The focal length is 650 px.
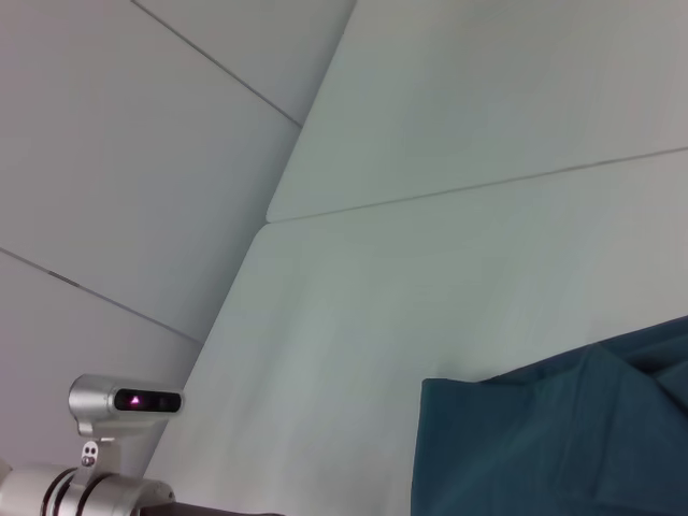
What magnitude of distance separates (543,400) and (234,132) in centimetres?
74.6

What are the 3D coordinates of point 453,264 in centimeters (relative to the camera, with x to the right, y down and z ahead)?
(9.9, 0.4, 62.1)

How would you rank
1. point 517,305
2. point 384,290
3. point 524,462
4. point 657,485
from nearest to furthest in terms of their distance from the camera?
1. point 657,485
2. point 524,462
3. point 517,305
4. point 384,290

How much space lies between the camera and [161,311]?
3.266ft

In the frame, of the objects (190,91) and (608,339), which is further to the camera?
(190,91)

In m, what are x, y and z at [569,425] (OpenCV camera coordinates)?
(0.144, 0.108, 0.433)

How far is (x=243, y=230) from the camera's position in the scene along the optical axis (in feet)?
3.507

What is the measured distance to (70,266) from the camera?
923 mm

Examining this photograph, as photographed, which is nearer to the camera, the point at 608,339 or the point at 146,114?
the point at 608,339

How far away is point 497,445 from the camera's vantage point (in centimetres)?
46.6

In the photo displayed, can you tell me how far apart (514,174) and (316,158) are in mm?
419

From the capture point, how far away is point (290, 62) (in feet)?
3.643

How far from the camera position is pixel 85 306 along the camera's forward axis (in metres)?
0.935

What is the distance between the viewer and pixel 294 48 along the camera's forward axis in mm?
1113

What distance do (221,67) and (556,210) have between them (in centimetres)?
67.3

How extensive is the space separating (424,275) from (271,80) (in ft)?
1.906

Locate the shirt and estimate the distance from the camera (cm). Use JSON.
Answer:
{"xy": [560, 440], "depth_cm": 43.3}

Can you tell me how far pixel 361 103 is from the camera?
946 millimetres
